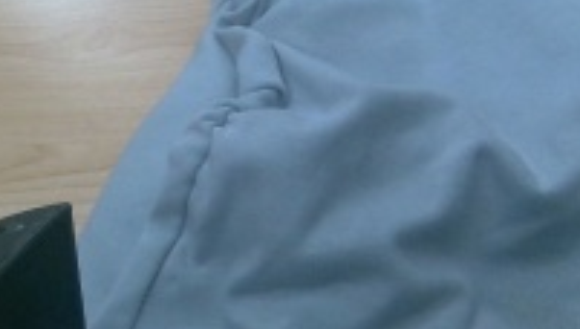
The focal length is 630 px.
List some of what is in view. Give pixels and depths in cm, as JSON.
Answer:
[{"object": "wrinkled cloth", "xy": [425, 232], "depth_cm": 15.1}]

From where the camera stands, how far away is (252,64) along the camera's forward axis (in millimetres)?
184

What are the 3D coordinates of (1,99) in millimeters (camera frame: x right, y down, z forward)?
(-117, -26, 260)

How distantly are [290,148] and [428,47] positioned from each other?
0.234ft

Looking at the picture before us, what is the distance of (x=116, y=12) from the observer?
27.8cm

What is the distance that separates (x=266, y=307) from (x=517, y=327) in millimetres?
62

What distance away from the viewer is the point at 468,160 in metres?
0.157

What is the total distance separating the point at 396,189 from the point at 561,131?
0.049 metres

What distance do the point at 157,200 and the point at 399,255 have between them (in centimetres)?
6.7

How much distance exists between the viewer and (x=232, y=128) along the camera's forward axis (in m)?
0.163

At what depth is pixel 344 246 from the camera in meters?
0.150

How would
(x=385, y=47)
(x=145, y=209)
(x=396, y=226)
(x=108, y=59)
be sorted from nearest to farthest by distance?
(x=396, y=226), (x=145, y=209), (x=385, y=47), (x=108, y=59)

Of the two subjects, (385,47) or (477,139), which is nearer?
(477,139)

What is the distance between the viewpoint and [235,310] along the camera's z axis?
0.515ft

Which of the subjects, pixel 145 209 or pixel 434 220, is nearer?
pixel 434 220

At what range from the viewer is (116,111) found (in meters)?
0.242

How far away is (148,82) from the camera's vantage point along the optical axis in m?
0.248

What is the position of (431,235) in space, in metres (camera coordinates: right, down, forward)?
(0.035, 0.017, 0.152)
